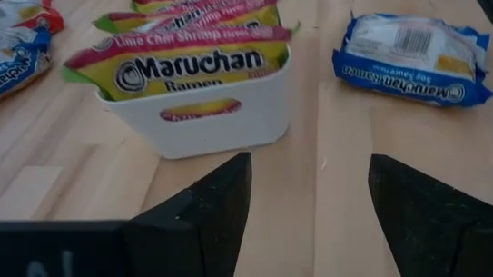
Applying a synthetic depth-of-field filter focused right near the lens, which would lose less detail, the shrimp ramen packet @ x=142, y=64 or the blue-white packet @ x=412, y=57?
the shrimp ramen packet
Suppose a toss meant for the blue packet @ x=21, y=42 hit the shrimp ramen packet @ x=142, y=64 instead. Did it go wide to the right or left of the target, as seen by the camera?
right
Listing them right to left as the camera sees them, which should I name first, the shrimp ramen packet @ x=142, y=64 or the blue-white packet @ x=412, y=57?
the blue-white packet
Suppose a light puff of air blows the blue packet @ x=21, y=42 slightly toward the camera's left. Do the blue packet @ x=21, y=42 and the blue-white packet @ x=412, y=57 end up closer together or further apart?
further apart
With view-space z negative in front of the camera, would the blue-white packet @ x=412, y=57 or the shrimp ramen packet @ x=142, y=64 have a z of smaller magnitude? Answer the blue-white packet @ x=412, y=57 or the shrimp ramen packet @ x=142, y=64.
the shrimp ramen packet
